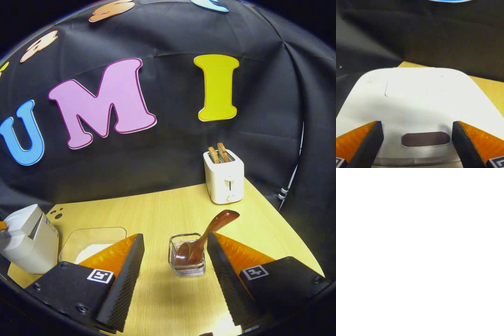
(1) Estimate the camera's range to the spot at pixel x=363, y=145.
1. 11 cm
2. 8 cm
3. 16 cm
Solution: 1
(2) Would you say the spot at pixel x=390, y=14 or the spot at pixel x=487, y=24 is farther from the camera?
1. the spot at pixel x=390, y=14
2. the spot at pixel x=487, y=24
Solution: 1
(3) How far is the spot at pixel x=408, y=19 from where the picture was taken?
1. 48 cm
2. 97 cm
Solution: 1
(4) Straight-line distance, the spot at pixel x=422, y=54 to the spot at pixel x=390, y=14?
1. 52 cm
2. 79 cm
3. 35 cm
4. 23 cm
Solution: 4
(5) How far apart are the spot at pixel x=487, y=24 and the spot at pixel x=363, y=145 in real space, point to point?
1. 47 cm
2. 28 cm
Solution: 1
